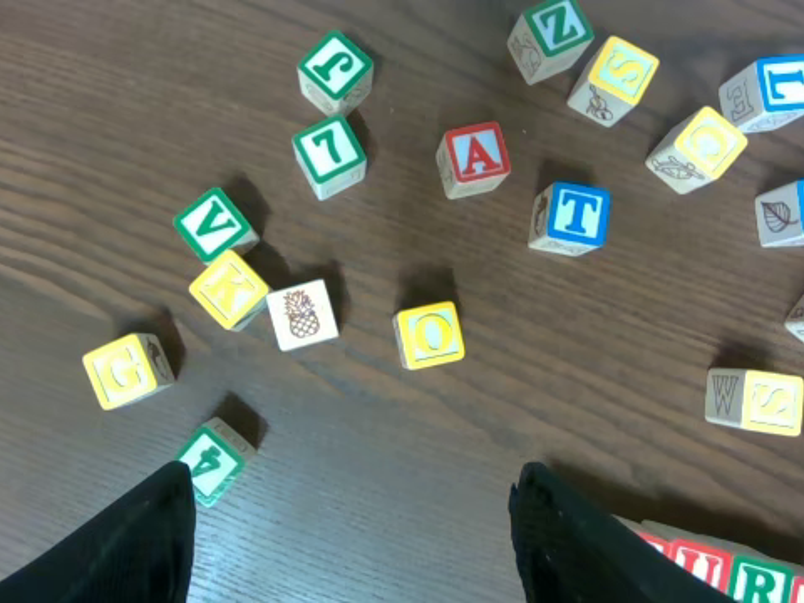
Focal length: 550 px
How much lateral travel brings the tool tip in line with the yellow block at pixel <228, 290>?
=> 6.0 centimetres left, roughly.
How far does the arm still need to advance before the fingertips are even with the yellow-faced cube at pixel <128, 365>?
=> 15.8 centimetres in the pointing direction.
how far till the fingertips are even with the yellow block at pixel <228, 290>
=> Something like 17.8 centimetres.
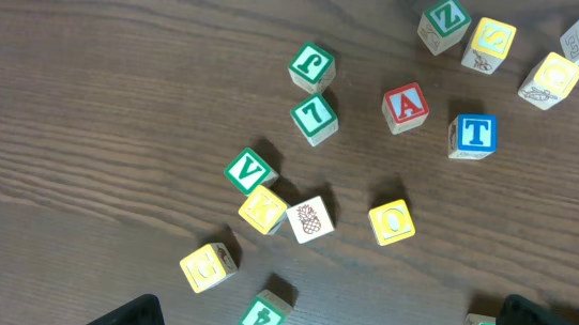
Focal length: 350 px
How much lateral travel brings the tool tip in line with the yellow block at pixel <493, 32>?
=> 13.9 centimetres right, roughly.
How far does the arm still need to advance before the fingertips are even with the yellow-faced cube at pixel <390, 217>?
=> 16.8 centimetres in the pointing direction.
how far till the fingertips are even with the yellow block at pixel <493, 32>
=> Something like 24.6 centimetres.
